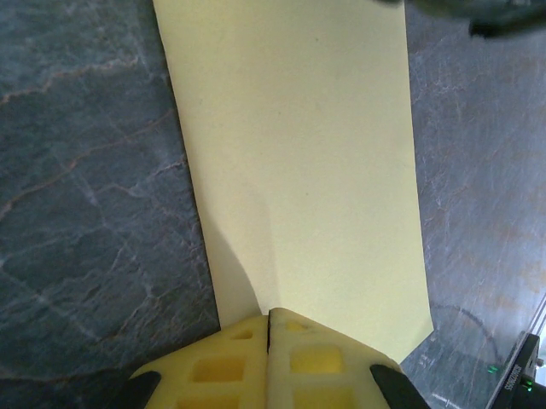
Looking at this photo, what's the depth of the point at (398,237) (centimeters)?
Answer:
Somewhere near 14.3 centimeters.
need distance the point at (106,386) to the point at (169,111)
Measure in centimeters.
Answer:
Around 5.6 centimeters, point to point.
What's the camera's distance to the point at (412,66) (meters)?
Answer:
Somewhere near 0.131 meters.
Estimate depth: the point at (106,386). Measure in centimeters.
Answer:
That's 6.6 centimeters.
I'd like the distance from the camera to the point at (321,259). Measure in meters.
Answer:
It's roughly 0.109 meters from the lens.
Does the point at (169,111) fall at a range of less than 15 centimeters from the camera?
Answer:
yes
